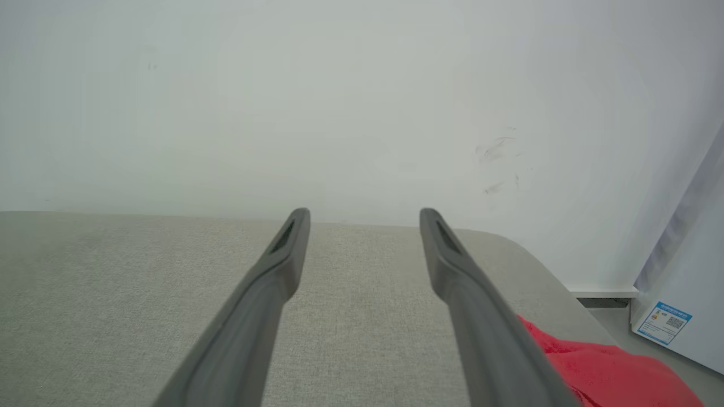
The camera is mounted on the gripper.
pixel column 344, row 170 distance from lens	64.4 centimeters
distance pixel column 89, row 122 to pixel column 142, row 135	12.8 centimeters
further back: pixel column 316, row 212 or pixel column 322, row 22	pixel column 316, row 212
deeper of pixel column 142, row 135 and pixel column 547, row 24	pixel column 142, row 135
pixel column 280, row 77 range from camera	57.0 centimeters
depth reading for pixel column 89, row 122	60.4 centimeters
